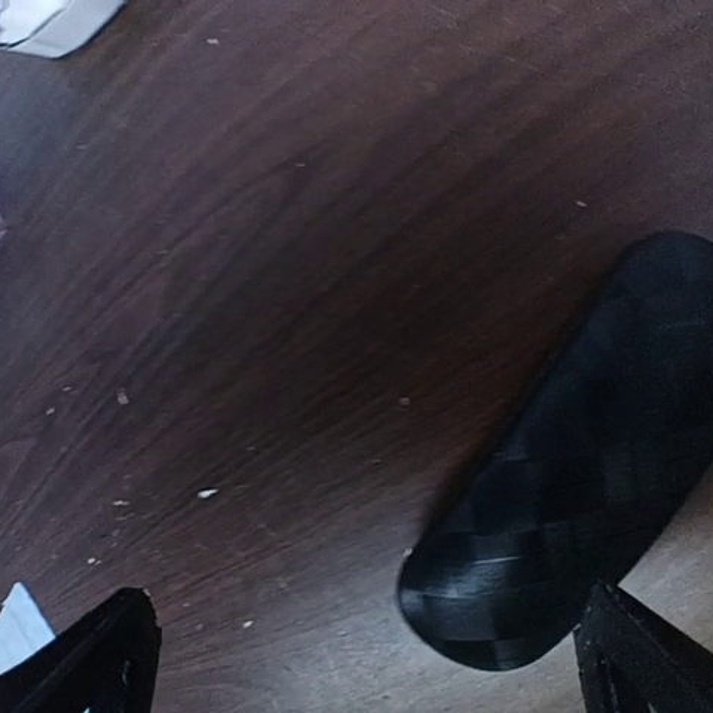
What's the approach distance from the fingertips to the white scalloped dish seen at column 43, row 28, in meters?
0.236 m
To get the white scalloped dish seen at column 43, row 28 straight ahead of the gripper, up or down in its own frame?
up
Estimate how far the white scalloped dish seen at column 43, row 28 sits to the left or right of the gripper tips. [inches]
left 8.2 in
